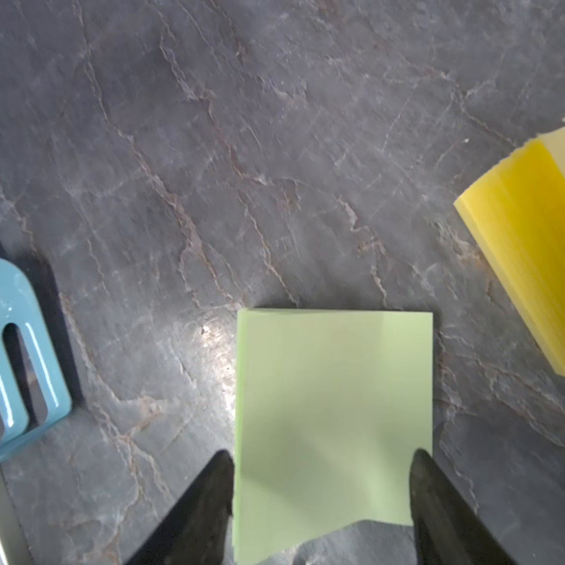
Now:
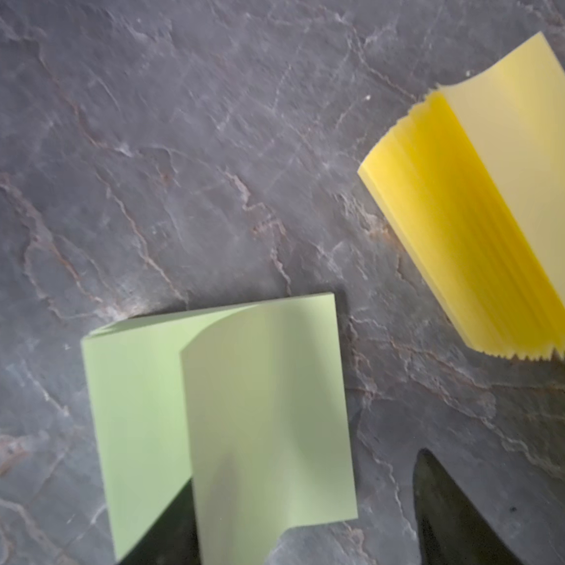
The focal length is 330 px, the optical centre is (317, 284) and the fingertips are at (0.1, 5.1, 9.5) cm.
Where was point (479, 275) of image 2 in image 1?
out of view
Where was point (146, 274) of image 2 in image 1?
[267, 279]
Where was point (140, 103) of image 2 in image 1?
[277, 144]
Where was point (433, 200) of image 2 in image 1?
[530, 229]
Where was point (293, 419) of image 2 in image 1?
[382, 417]
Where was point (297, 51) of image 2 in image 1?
[406, 103]
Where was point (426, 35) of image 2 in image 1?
[524, 87]
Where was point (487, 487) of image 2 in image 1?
out of view
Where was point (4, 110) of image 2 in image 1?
[180, 149]
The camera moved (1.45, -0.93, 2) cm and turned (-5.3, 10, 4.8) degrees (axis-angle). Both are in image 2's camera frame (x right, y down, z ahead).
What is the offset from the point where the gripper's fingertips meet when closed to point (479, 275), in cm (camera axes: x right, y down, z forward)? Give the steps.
In image 1: out of view, so can't triangulate
Depth by eye: about 9.9 cm
Right of the camera = (x - centre x) * depth / focal length = (479 - 317) * 9.9 / 330 = 4.9 cm
Down from the camera = (y - centre y) * depth / focal length = (275 - 284) * 9.9 / 330 = -0.3 cm
Offset = (right, down, depth) - fingertips = (4.9, -0.3, 9.9) - (0.1, 5.1, 9.5) = (4.8, -5.4, 0.4) cm
Would closing now pinch that exact spot? no
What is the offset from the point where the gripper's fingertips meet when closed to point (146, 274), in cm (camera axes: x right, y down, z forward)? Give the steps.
In image 1: (267, 279)
Lens distortion: small
Without the rotation = (267, 279) rotated by (5.3, -10, -4.8) degrees = (204, 254)
Parallax in x = 204 - 146 = 58 px
Pixels from centre = 204 - 317 = -113 px
Depth = (focal length * move right - pixels from centre * move ahead) / parallax = (330 * 1.45 - (-113) * 2) / 58 = (478.5 - (-226)) / 58 = 704.5 / 58 = 12.1 cm
Right of the camera = (x - centre x) * depth / focal length = (146 - 317) * 12.1 / 330 = -6.3 cm
Down from the camera = (y - centre y) * depth / focal length = (274 - 284) * 12.1 / 330 = -0.4 cm
Offset = (right, down, depth) - fingertips = (-6.3, -0.4, 12.1) - (0.1, 5.1, 9.5) = (-6.4, -5.5, 2.6) cm
Would closing now pinch that exact spot? no
